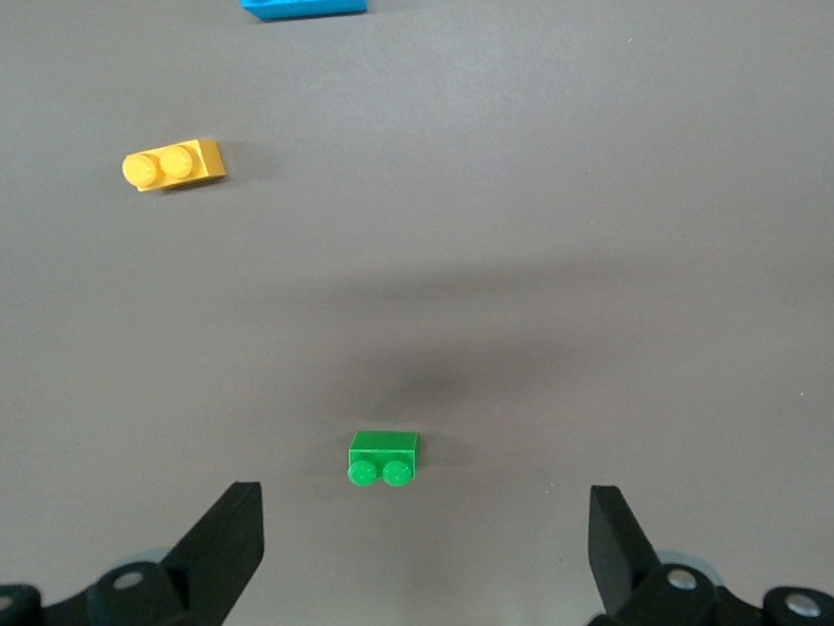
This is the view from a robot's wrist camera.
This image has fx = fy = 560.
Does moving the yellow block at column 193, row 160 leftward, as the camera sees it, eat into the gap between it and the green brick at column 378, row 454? No.
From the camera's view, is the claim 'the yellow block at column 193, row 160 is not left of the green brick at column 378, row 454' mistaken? Yes.
